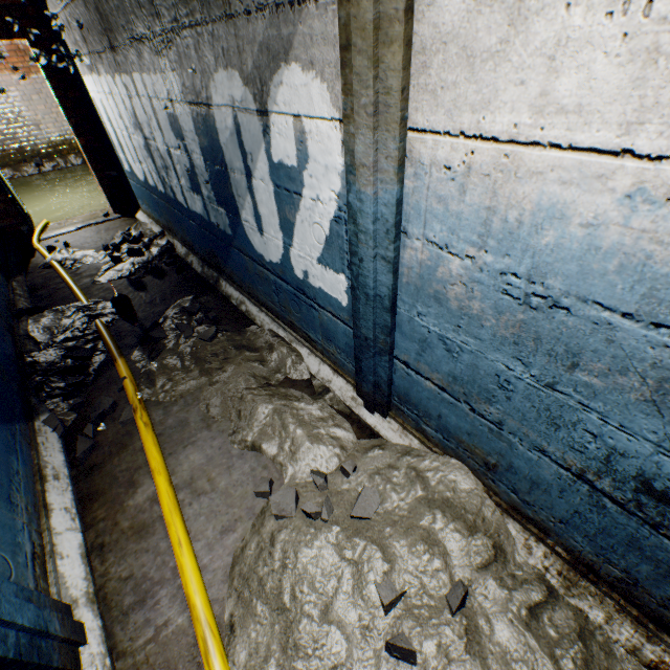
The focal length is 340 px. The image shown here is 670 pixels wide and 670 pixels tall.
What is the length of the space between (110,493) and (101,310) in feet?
6.49

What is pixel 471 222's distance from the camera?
3.33ft

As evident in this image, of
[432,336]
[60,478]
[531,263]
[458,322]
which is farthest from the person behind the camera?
[60,478]

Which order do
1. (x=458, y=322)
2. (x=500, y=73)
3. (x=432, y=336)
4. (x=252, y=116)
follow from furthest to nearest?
(x=252, y=116), (x=432, y=336), (x=458, y=322), (x=500, y=73)

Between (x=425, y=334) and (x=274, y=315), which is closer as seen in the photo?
(x=425, y=334)

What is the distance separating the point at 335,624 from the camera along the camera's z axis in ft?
4.32

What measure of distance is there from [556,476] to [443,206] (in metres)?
1.05

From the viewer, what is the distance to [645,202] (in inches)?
27.3

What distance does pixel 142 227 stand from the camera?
464 centimetres

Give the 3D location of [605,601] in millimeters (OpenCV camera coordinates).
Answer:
(1040, 1024, 1287)

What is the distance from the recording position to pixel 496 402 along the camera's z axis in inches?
50.4

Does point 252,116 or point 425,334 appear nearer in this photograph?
point 425,334

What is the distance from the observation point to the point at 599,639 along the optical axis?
1269mm

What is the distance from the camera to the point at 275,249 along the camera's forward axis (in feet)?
7.03

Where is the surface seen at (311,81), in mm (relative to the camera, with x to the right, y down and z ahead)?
(-88, -944, 1245)

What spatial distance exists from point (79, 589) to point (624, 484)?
7.11 feet

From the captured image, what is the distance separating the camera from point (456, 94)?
0.88 m

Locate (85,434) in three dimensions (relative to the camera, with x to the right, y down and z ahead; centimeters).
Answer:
(-164, 66, 220)

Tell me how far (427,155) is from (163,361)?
2.32m

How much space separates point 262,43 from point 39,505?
2383 millimetres

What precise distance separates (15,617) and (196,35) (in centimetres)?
252

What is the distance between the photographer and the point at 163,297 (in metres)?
3.40
